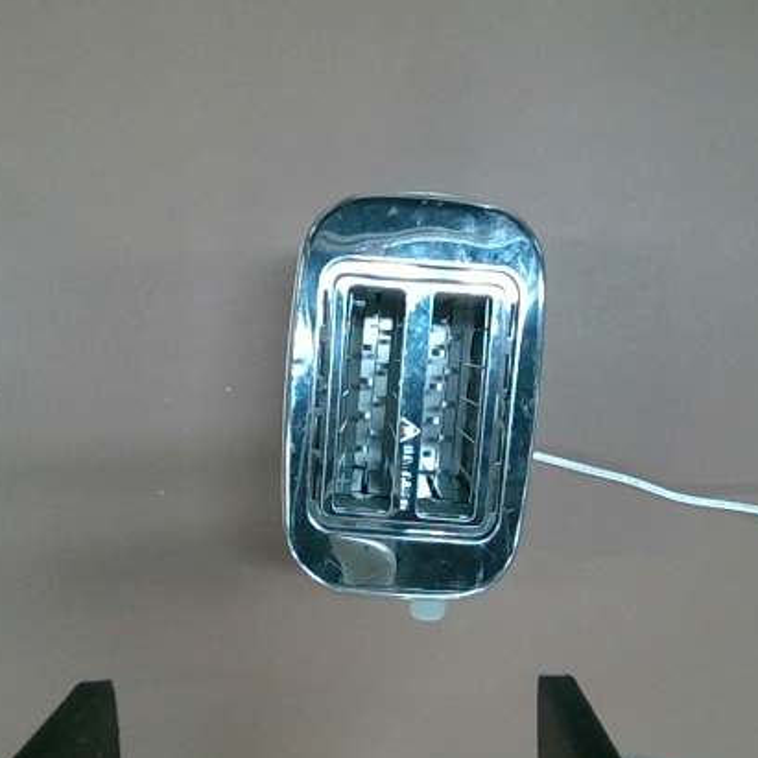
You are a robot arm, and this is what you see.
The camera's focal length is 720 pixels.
The toaster at <417, 428> closer than 0.5 m to the fingertips? True or false?
True.

